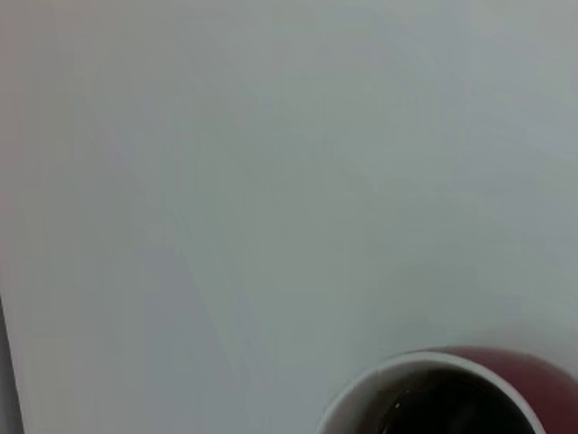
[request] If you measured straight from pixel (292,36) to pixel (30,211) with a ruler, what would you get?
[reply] 175 millimeters
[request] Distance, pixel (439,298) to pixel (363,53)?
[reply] 116 millimeters
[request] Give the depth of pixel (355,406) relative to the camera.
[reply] 309 millimeters
